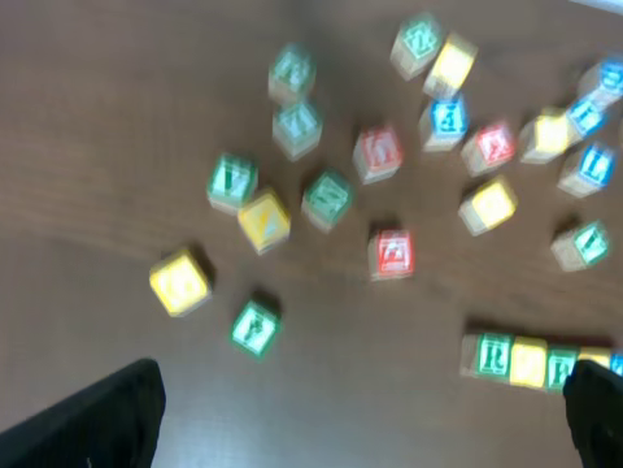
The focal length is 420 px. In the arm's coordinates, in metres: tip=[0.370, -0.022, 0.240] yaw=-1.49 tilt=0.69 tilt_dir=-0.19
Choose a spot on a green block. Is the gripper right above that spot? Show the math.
Green block: pixel (256, 329)
Spot straight below the gripper: (290, 338)
Gap right in the image ≈ -0.027 m
Gap up in the image ≈ 0.007 m
Image right, in the arm's axes = (cos(yaw), sin(yaw)) = (cos(-1.49), sin(-1.49)) = (0.081, -0.997)
Image up, in the arm's axes = (-sin(yaw), cos(yaw)) = (0.997, 0.081)
Move = gap right × image right + gap up × image up = -0.027 × (0.081, -0.997) + 0.007 × (0.997, 0.081) = (0.005, 0.027) m
Goal = tip + move = (0.370, -0.022) + (0.005, 0.027) = (0.375, 0.005) m
Length of the move = √(0.005² + 0.027²) = 0.027 m
Lined up (within 0.02 m)? 0.027 ≥ 0.02, so no
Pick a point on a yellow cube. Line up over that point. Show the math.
Yellow cube: pixel (181, 286)
Spot straight below the gripper: (290, 338)
Gap right in the image ≈ -0.080 m
Gap up in the image ≈ 0.037 m
Image right, in the arm's axes = (cos(yaw), sin(yaw)) = (cos(-1.49), sin(-1.49)) = (0.081, -0.997)
Image up, in the arm's axes = (-sin(yaw), cos(yaw)) = (0.997, 0.081)
Move = gap right × image right + gap up × image up = -0.080 × (0.081, -0.997) + 0.037 × (0.997, 0.081) = (0.030, 0.083) m
Goal = tip + move = (0.370, -0.022) + (0.030, 0.083) = (0.400, 0.061) m
Length of the move = √(0.030² + 0.083²) = 0.088 m
Lined up already (within 0.02 m)? 0.088 ≥ 0.02, so no
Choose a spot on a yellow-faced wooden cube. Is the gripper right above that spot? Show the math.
Yellow-faced wooden cube: pixel (261, 216)
Spot straight below the gripper: (290, 338)
Gap right in the image ≈ -0.028 m
Gap up in the image ≈ 0.092 m
Image right, in the arm's axes = (cos(yaw), sin(yaw)) = (cos(-1.49), sin(-1.49)) = (0.081, -0.997)
Image up, in the arm's axes = (-sin(yaw), cos(yaw)) = (0.997, 0.081)
Move = gap right × image right + gap up × image up = -0.028 × (0.081, -0.997) + 0.092 × (0.997, 0.081) = (0.089, 0.035) m
Goal = tip + move = (0.370, -0.022) + (0.089, 0.035) = (0.459, 0.013) m
Length of the move = √(0.089² + 0.035²) = 0.096 m
Lined up (within 0.02 m)? 0.096 ≥ 0.02, so no
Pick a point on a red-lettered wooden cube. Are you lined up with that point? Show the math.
Red-lettered wooden cube: pixel (489, 147)
Spot straight below the gripper: (290, 338)
Gap right in the image ≈ 0.165 m
Gap up in the image ≈ 0.165 m
Image right, in the arm's axes = (cos(yaw), sin(yaw)) = (cos(-1.49), sin(-1.49)) = (0.081, -0.997)
Image up, in the arm's axes = (-sin(yaw), cos(yaw)) = (0.997, 0.081)
Move = gap right × image right + gap up × image up = 0.165 × (0.081, -0.997) + 0.165 × (0.997, 0.081) = (0.178, -0.151) m
Goal = tip + move = (0.370, -0.022) + (0.178, -0.151) = (0.548, -0.173) m
Length of the move = √(0.178² + (-0.151)²) = 0.233 m
Lined up (within 0.02 m)? 0.233 ≥ 0.02, so no
